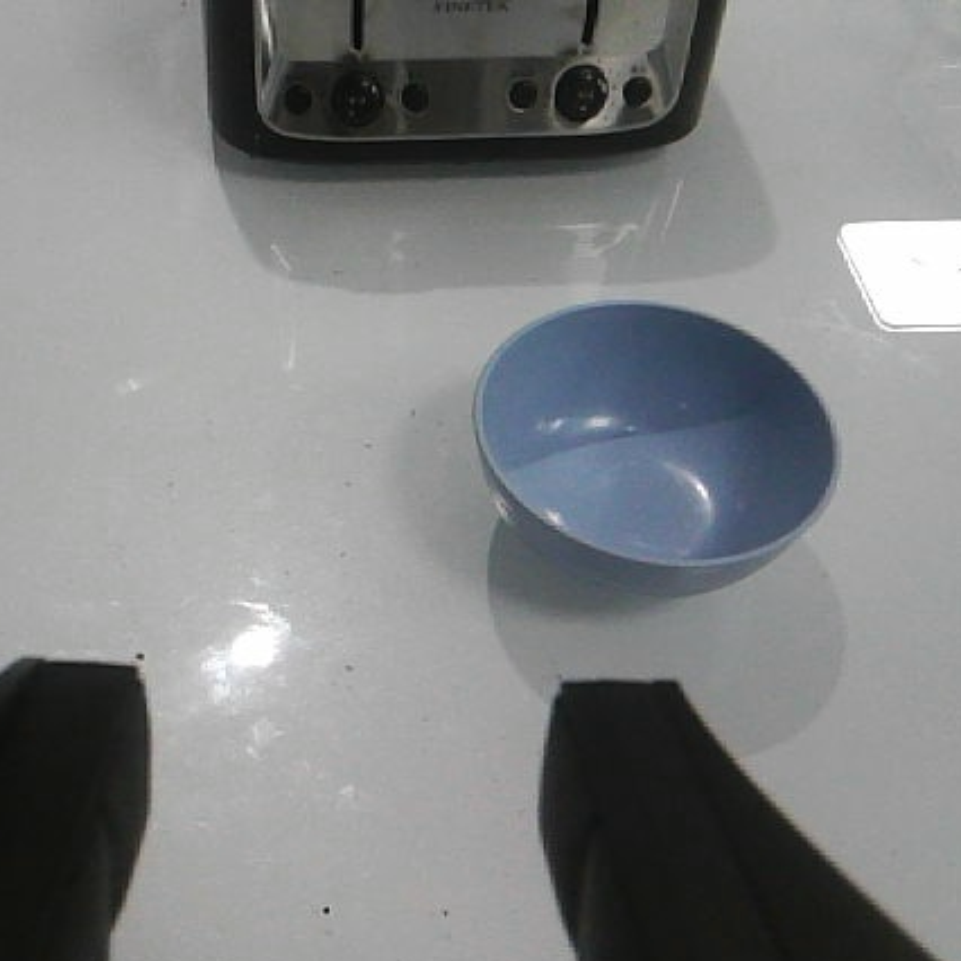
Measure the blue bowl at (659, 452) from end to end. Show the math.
Physical span ≈ 13.2 cm
Opposite edges: (476, 389), (822, 505)
Apparent span = √((822 − 476)² + (505 − 389)²) = 365 px
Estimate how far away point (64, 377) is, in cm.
50.6
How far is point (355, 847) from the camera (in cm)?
36.8
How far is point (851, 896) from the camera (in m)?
0.082
